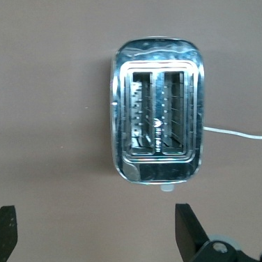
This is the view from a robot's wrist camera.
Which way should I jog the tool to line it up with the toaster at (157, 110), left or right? Right, judging by the image.
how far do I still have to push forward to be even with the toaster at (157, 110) Roughly 11.5 in.
